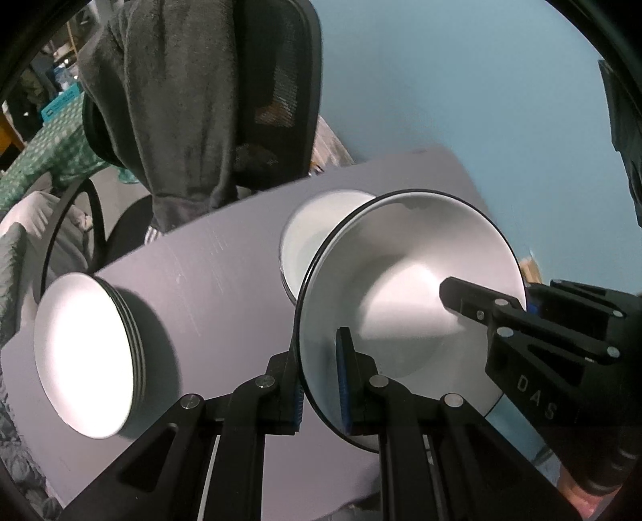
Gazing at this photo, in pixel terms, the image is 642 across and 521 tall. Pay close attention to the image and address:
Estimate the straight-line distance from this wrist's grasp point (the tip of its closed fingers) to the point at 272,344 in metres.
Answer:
0.114

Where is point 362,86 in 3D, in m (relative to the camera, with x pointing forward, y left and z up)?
(0.437, -0.096, 0.415)

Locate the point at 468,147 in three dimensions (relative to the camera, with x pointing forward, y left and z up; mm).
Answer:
(304, -236, 195)

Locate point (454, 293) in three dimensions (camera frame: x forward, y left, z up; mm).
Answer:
(119, -73, -12)

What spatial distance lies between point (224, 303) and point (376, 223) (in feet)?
0.586

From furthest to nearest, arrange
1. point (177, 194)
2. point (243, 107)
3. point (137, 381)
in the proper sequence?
point (177, 194)
point (243, 107)
point (137, 381)

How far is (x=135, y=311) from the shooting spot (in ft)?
0.684

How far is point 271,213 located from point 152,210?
1.231 feet

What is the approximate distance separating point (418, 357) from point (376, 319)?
0.037 m

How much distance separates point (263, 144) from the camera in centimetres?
33.3

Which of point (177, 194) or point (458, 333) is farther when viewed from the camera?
point (177, 194)

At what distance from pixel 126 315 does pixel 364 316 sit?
8.19 inches

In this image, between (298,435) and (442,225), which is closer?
(442,225)

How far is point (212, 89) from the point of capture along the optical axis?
0.782ft

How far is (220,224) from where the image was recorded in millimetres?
247

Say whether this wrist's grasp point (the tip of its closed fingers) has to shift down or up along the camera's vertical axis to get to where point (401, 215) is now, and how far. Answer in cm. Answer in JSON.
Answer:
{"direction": "up", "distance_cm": 6.0}

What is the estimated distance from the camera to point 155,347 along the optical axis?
0.205 m

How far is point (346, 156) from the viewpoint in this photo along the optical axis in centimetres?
64.8

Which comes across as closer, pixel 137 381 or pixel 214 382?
pixel 137 381

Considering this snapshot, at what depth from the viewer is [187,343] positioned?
0.700 feet

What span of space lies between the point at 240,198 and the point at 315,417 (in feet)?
1.351

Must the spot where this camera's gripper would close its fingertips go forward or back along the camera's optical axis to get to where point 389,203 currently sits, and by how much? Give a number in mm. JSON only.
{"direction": "back", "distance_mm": 35}

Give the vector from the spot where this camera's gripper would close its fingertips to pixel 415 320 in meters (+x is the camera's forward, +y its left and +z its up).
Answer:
(0.005, -0.057, 0.005)

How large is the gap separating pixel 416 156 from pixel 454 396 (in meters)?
0.342

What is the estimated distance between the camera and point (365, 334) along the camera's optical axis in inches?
5.27

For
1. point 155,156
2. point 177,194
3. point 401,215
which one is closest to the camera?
point 401,215

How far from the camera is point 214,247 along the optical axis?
241 mm
